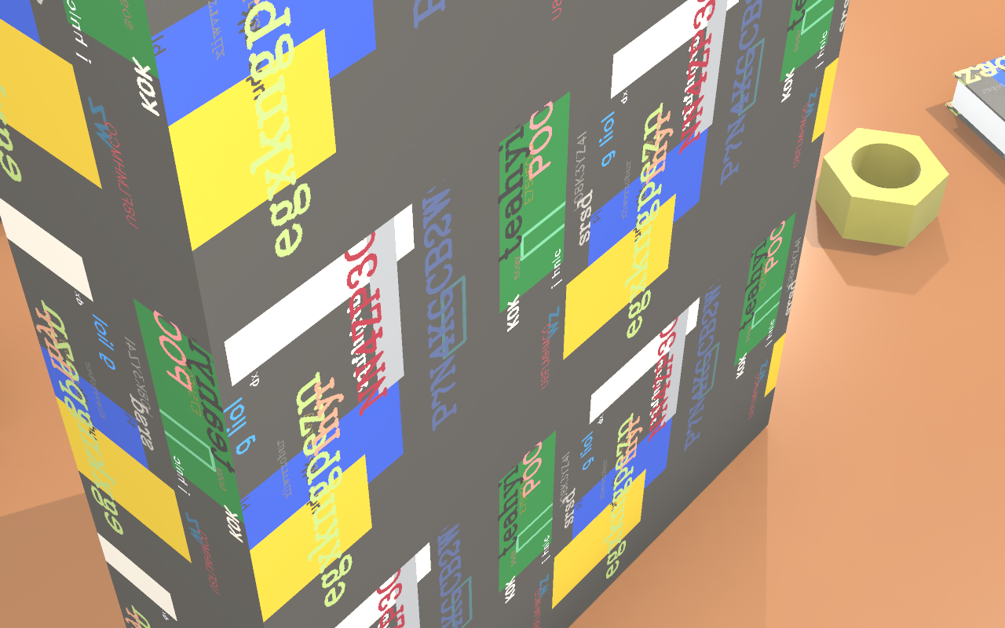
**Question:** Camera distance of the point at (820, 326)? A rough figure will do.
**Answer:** 543mm

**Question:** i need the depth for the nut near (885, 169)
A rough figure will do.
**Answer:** 586mm

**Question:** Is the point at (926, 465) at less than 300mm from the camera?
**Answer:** no

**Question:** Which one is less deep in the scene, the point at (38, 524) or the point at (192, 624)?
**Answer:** the point at (192, 624)

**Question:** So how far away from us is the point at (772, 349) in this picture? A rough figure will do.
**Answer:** 478mm

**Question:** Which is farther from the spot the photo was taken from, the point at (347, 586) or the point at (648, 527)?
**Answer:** the point at (648, 527)

